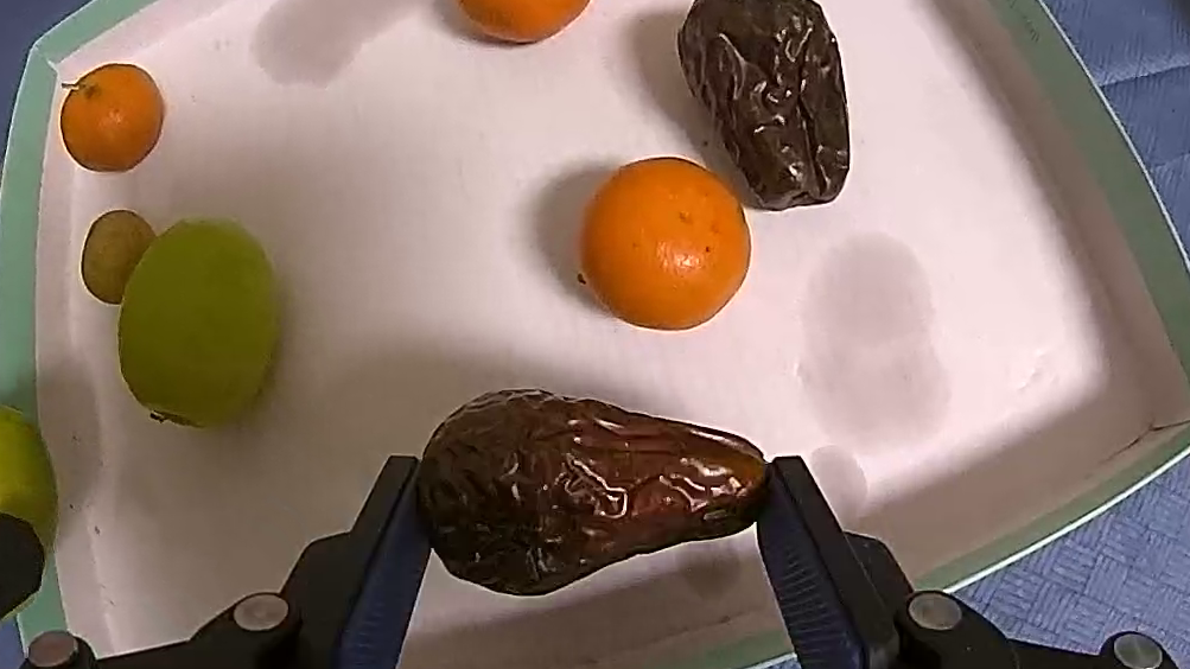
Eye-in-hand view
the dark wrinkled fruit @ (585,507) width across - 29 mm
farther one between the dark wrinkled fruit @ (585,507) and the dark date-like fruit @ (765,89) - The dark date-like fruit
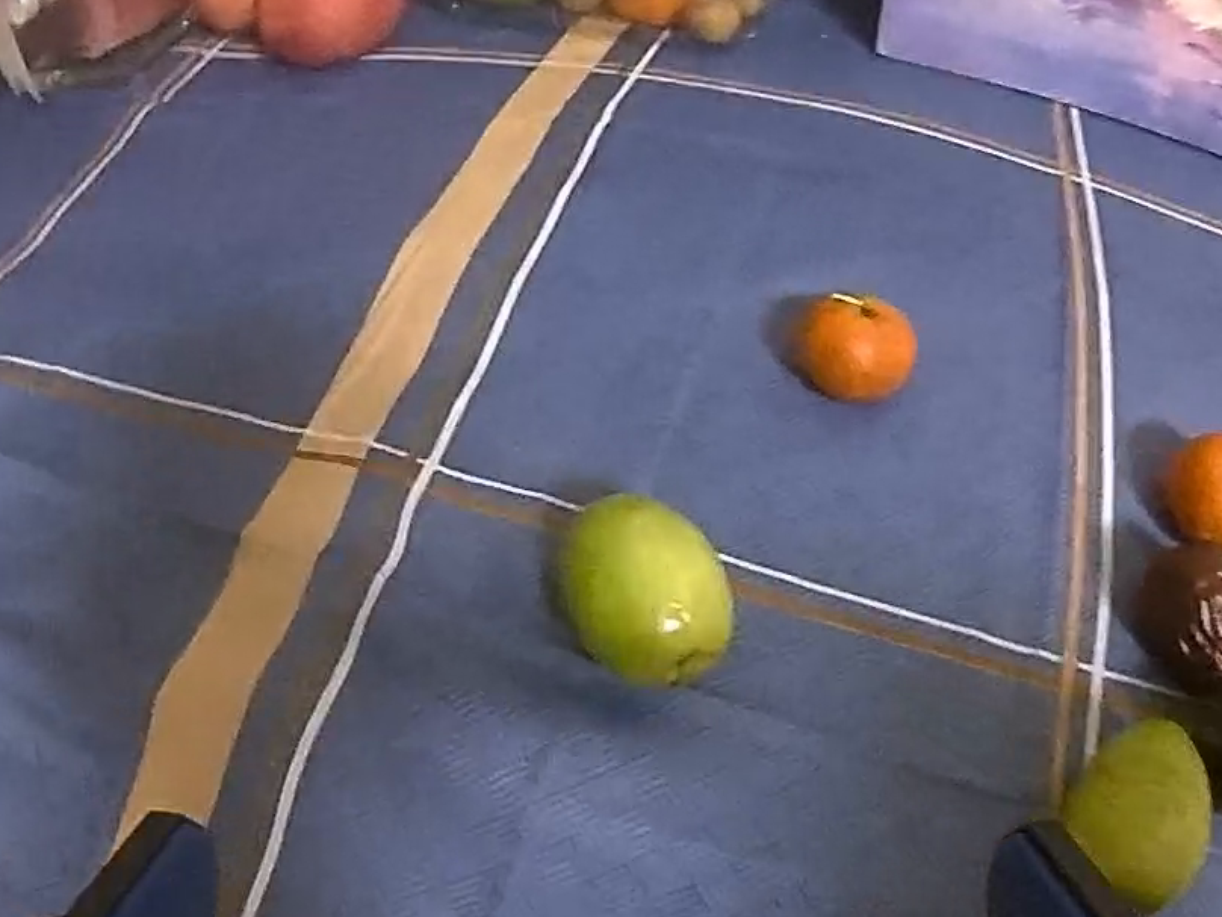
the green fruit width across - 39 mm
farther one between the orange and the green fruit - The orange
